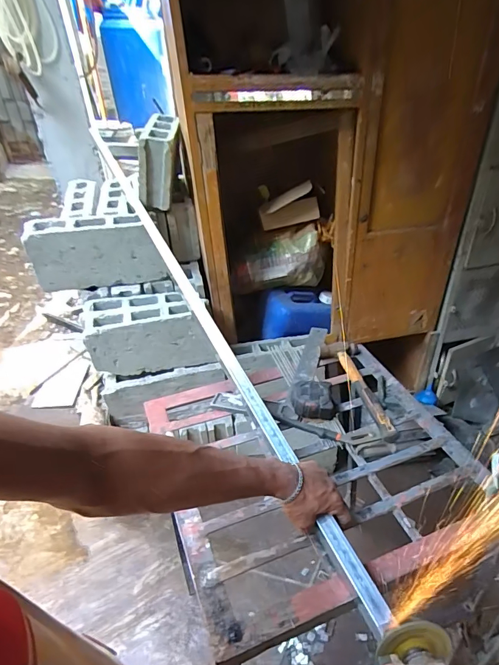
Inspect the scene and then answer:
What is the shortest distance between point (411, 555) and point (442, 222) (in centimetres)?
133.1

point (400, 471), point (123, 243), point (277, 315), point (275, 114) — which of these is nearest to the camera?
point (400, 471)

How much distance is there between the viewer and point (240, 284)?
64.97 inches

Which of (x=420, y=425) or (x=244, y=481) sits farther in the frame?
(x=420, y=425)

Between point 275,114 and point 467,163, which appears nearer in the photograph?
point 275,114

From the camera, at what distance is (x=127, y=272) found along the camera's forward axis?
1.47 meters

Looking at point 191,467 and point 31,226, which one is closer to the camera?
point 191,467

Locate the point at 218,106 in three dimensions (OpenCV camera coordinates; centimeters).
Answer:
(-6.7, -56.5, 123.5)

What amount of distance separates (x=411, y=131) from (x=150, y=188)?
855 millimetres

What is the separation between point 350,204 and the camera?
145.9cm

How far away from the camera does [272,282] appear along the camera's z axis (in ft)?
5.39

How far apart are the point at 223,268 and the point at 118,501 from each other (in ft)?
3.75

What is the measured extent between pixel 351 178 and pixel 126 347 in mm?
901

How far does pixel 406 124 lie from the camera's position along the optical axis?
1427 mm

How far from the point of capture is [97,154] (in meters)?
2.11

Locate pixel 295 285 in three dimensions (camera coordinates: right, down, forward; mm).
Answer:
(192, -155, 1654)

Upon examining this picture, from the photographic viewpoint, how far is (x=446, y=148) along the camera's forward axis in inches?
58.12

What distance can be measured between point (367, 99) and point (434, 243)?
21.81 inches

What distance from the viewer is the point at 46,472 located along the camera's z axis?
0.33 m

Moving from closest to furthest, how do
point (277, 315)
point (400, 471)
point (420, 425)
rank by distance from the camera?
point (420, 425), point (400, 471), point (277, 315)

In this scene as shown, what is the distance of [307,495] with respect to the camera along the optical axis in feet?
1.73

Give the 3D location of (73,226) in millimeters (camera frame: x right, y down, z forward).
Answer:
(-522, -291, 1398)

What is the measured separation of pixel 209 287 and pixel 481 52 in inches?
42.93
